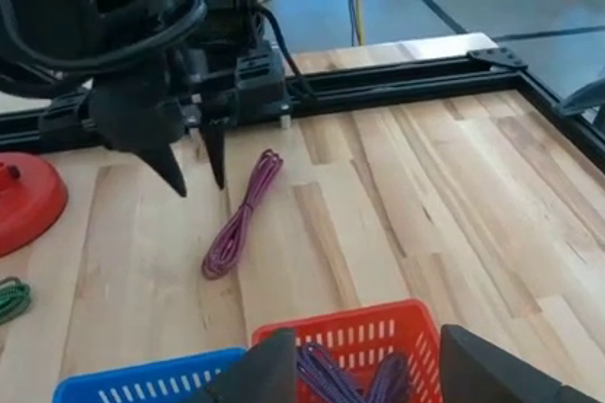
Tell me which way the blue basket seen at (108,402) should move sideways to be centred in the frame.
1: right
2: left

1

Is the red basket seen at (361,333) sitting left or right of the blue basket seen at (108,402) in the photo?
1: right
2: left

1

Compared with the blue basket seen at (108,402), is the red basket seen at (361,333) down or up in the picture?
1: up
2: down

1

